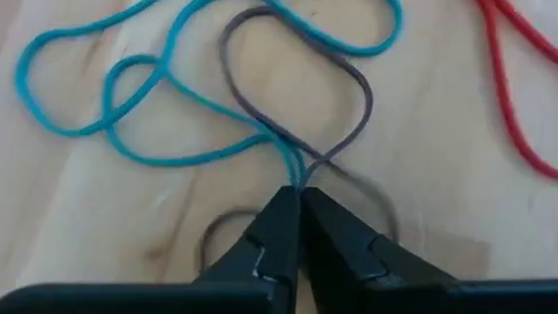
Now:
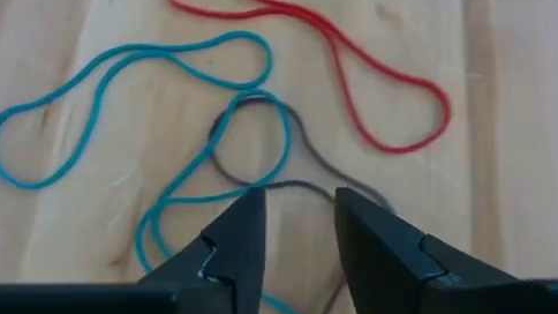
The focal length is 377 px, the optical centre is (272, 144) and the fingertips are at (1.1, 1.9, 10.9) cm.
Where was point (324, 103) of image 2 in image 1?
[466, 95]
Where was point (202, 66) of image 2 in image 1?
[303, 16]
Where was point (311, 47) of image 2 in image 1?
[457, 14]
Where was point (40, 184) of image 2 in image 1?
[78, 132]
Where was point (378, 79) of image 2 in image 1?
[550, 73]
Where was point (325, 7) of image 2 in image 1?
out of view
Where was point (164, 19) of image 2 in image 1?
out of view
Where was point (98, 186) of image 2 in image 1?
[148, 149]
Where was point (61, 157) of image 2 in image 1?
[107, 103]
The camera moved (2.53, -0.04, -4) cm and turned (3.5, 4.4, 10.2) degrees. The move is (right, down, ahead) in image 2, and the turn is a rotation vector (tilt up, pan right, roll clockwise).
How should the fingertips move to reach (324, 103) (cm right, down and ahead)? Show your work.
In image 1: (466, 95)
Lens distortion: small
Without the rotation = (466, 95) rotated by (-3.5, -4.4, -10.2) degrees = (420, 90)
Parallax in x = 420 - 324 = 96 px
Pixels from centre = 420 - 272 = 148 px
Depth = (focal length * move right - pixels from centre * move ahead) / parallax = (377 * 2.53 - 148 * (-4)) / 96 = (953.81 - (-592)) / 96 = 1545.81 / 96 = 16.1 cm
Right of the camera = (x - centre x) * depth / focal length = (324 - 272) * 16.1 / 377 = 2.2 cm
Down from the camera = (y - centre y) * depth / focal length = (103 - 144) * 16.1 / 377 = -1.8 cm
From the fingertips = (right, down, depth) - fingertips = (2.2, -1.8, 16.1) - (1.1, 1.9, 10.9) = (1.1, -3.7, 5.2) cm
If I closed now, would that point be between the fingertips? no
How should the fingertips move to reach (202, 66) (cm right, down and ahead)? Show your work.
In image 1: (303, 16)
Lens distortion: small
Without the rotation = (303, 16) rotated by (-3.5, -4.4, -10.2) degrees = (253, 40)
Parallax in x = 253 - 202 = 51 px
Pixels from centre = 253 - 272 = -19 px
Depth = (focal length * move right - pixels from centre * move ahead) / parallax = (377 * 2.53 - (-19) * (-4)) / 51 = (953.81 - 76) / 51 = 877.81 / 51 = 17.2 cm
Right of the camera = (x - centre x) * depth / focal length = (202 - 272) * 17.2 / 377 = -3.2 cm
Down from the camera = (y - centre y) * depth / focal length = (66 - 144) * 17.2 / 377 = -3.6 cm
From the fingertips = (right, down, depth) - fingertips = (-3.2, -3.6, 17.2) - (1.1, 1.9, 10.9) = (-4.3, -5.5, 6.3) cm
If I closed now, would that point be between the fingertips? no
